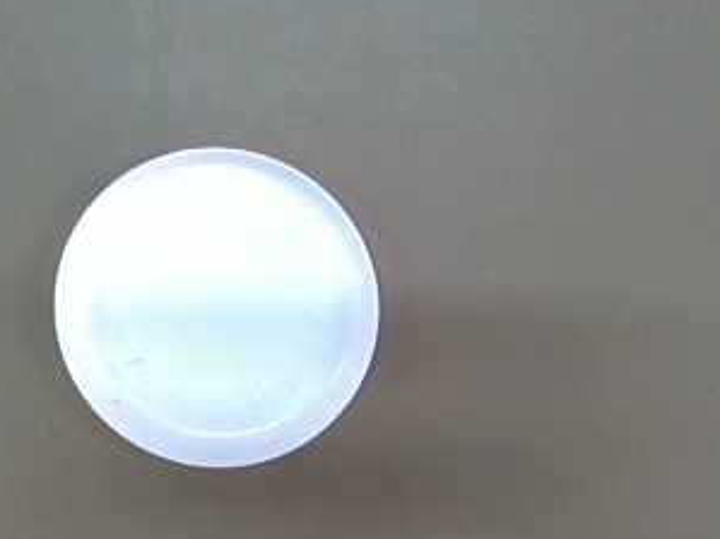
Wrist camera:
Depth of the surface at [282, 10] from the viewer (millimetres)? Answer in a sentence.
The range from the camera to the surface at [282, 10] is 528 mm.

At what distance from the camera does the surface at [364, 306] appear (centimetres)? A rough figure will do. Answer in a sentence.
The range from the camera to the surface at [364, 306] is 54 cm.

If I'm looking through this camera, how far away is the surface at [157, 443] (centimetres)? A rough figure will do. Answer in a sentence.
Measured from the camera, the surface at [157, 443] is 54 cm away.

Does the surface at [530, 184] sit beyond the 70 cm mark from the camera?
No

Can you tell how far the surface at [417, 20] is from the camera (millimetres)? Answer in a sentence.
Along the camera's viewing axis, the surface at [417, 20] is 533 mm out.

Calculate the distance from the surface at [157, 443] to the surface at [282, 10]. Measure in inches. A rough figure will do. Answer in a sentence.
The surface at [157, 443] and the surface at [282, 10] are 10 in apart.

